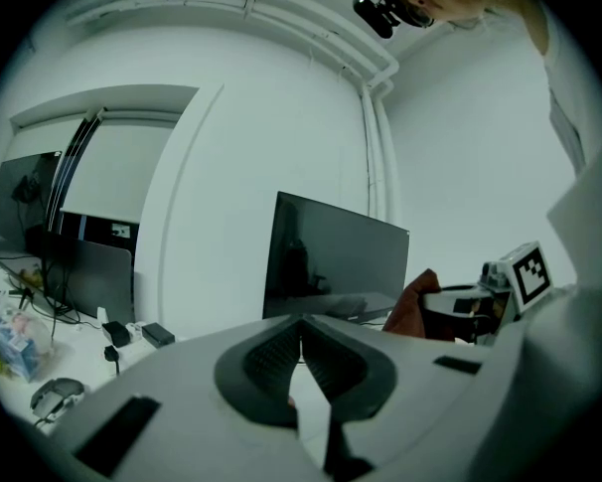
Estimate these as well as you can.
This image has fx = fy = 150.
1. Looking at this photo, is the spot at (361, 239) or the cloth at (409, 303) farther from where the picture was taken? Reply in plain English.
It would be the spot at (361, 239).
2. The monitor at (334, 255): more than 9.6 inches from the lens or not? Yes or no?
Yes
3. Which one is closer up, the spot at (340, 170) or the spot at (234, 271)? Reply in plain English.
That would be the spot at (234, 271).
4. Depth ordering question: the spot at (173, 223) in front of the spot at (392, 280) relative to the camera? Yes or no?
Yes
5. Please determine how far apart the cloth at (409, 303) and the spot at (173, 223) are. Answer in inches. Reply in plain English.
Roughly 26.6 inches in a straight line.
6. Find the distance between the monitor at (334, 255) and the spot at (392, 280). Answer in inches. Reply in plain English.
About 12.9 inches apart.
7. I'd like to know the distance between the spot at (251, 155) and the spot at (234, 271). Answer in inches. Reply in plain English.
It comes to 19.2 inches.
